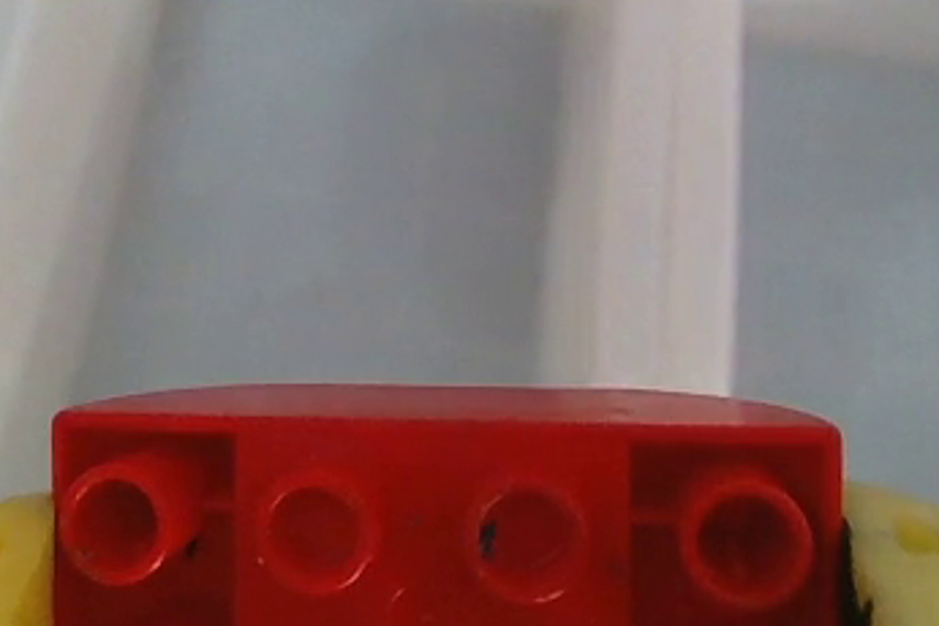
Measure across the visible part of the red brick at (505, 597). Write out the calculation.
True span ≈ 5.6 cm
Endpoints: (55, 597), (850, 597)
Span in the image = 850 − 55 = 795 px
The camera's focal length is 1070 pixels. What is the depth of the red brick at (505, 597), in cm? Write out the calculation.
Depth = focal length × true span / span in the image = 1070 × 5.6 / 795 = 7.5 cm
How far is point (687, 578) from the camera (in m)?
0.07
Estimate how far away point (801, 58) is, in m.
0.27
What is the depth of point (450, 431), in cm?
7.2
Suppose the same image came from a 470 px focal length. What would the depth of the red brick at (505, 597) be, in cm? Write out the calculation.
Depth = focal length × true span / span in the image = 470 × 5.6 / 795 = 3.3 cm
